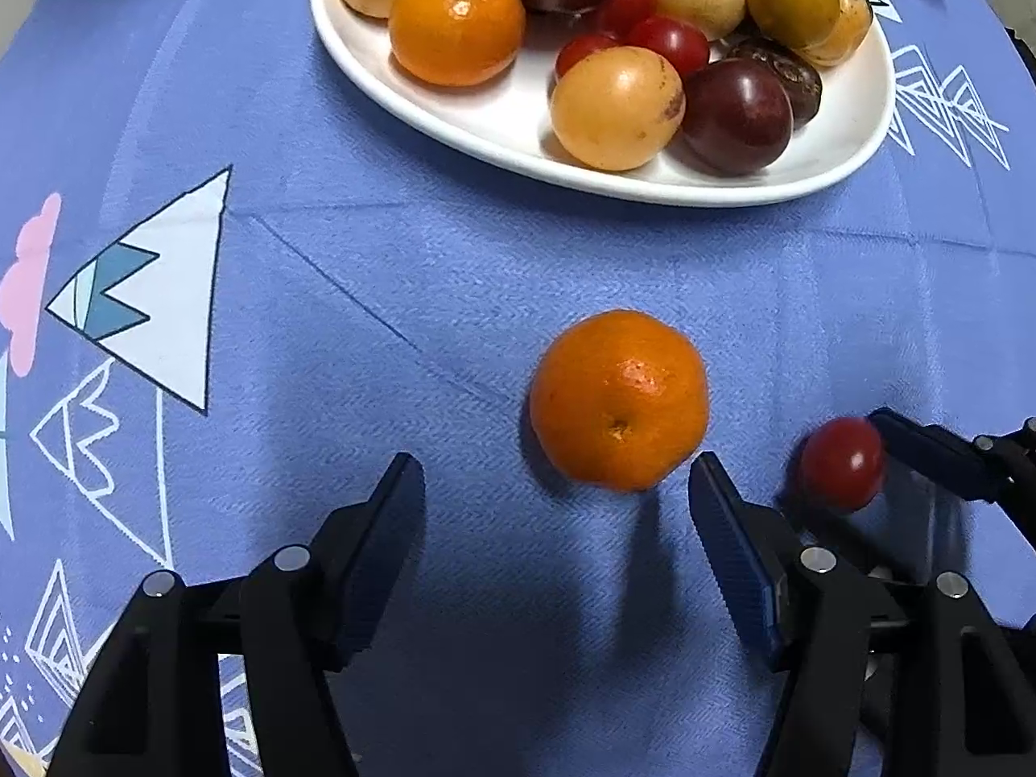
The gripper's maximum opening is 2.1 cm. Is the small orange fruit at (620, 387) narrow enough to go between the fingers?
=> no
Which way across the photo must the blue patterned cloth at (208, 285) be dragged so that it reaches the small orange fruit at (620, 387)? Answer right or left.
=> right
